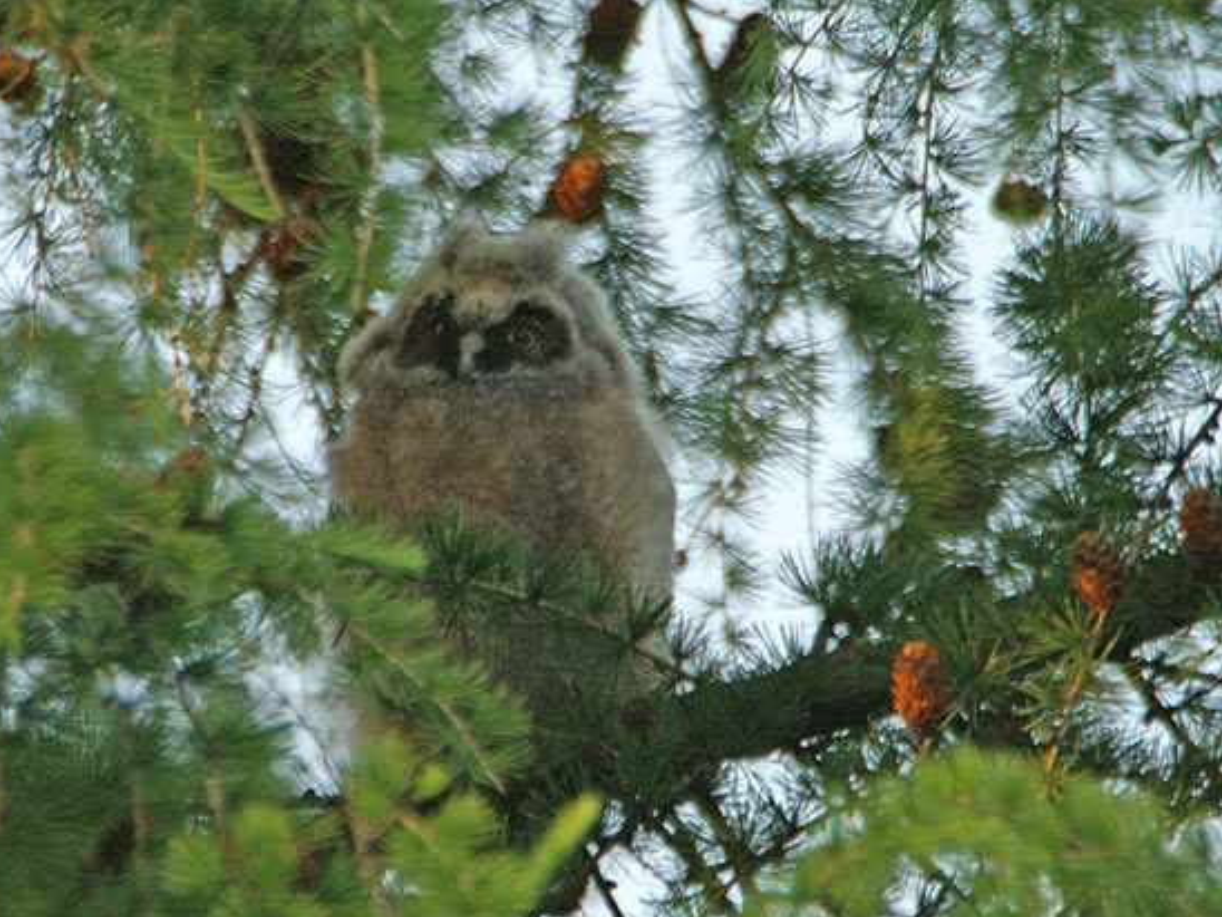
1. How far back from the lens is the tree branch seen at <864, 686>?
Around 90.4 cm
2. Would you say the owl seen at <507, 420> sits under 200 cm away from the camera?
Yes
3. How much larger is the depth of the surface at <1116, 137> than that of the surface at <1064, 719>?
Around 22.1 cm
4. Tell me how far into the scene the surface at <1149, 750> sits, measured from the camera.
Around 84.3 cm
